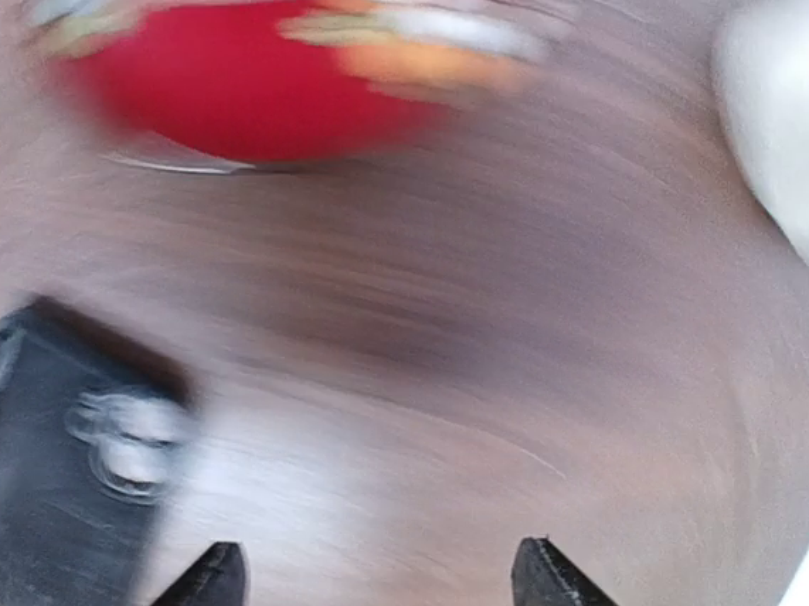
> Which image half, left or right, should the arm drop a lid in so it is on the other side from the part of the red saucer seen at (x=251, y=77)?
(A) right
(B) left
(A)
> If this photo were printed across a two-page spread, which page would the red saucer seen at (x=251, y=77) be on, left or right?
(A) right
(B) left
(B)
